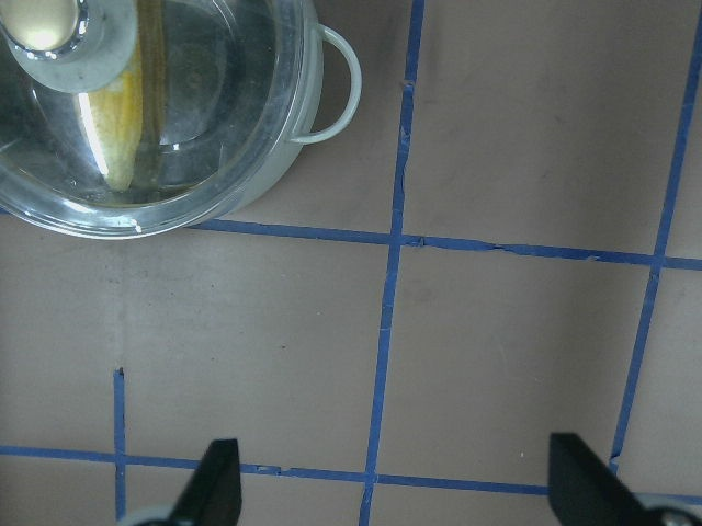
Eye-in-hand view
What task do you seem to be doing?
You seem to be working with a covered pot that has a yellow, corn-like item in it, perhaps to take off or replace its lid.
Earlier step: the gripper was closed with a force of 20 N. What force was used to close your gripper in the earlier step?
20 N
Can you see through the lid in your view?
Yes, it's transparent.
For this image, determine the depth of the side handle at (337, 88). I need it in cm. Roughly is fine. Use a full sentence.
Relative to the camera, the side handle at (337, 88) sits at a depth of 43 centimetres.
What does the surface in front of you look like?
It is a plain greyish-brown surface marked with a grid of blue tape lines.
